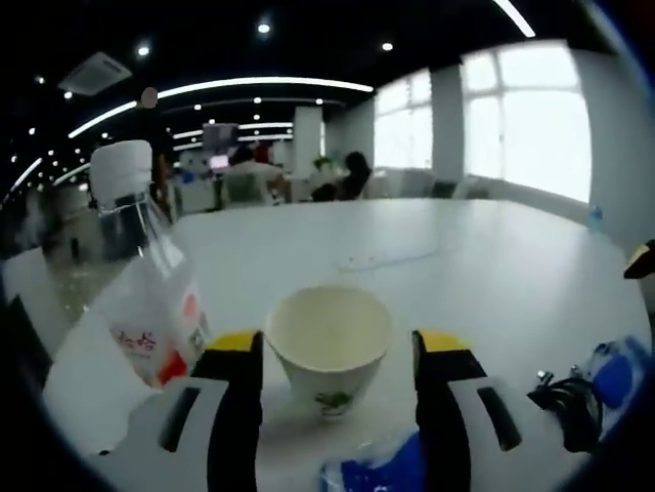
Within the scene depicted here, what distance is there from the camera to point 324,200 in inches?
107.91

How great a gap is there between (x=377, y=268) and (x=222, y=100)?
5106mm

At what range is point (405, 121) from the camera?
128.78 inches

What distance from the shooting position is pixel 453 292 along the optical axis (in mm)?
264

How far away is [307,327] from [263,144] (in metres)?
5.917

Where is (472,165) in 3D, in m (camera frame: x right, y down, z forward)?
(1.746, -0.955, 2.282)

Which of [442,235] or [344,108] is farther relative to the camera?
[344,108]

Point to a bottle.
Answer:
(143, 296)

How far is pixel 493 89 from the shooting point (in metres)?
1.600

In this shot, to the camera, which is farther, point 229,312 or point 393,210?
point 393,210

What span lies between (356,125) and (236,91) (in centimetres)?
294.6

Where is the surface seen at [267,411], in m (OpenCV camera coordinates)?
(-0.050, 0.124, 0.115)

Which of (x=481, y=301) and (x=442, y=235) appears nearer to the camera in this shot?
(x=481, y=301)

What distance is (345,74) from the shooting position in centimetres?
345.7

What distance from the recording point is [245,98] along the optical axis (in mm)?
3737

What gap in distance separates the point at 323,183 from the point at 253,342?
115.12 inches

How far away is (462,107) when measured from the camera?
211.4 cm

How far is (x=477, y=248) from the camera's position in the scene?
419 millimetres

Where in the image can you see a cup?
(329,342)
